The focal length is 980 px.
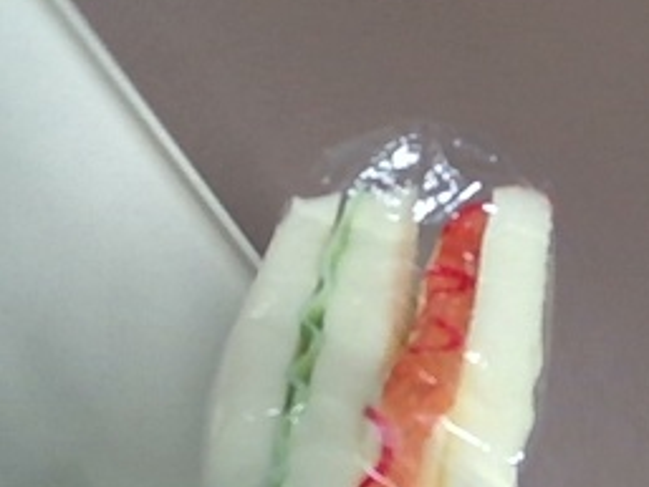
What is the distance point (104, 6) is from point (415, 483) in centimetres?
25.2

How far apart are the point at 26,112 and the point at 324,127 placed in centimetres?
9.7

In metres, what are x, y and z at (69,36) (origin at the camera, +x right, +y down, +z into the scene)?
(-0.083, -0.067, 0.335)

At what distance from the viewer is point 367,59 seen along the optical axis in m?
0.338

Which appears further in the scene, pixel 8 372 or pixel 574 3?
pixel 574 3

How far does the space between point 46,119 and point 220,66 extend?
0.059 meters

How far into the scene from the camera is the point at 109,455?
31.0 cm

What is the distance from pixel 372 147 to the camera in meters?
0.332

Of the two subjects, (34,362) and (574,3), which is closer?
(34,362)

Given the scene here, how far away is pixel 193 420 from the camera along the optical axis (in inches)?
12.30

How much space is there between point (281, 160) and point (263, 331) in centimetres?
18.9

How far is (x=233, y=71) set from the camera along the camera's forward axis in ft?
1.100

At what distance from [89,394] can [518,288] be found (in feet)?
0.651

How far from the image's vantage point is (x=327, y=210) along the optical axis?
0.528 feet

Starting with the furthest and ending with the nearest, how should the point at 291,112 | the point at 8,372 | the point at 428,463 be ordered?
the point at 291,112, the point at 8,372, the point at 428,463

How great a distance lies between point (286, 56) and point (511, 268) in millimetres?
202

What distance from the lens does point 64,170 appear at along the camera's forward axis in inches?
12.85

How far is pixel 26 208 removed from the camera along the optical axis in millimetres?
323

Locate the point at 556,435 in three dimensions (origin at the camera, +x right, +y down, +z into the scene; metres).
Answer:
(0.078, 0.064, 0.316)

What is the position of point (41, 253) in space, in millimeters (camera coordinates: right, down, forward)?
(-90, 4, 321)

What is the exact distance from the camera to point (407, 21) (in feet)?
1.120

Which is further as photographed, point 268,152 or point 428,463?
point 268,152

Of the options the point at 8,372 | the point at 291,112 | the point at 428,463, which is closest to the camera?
the point at 428,463
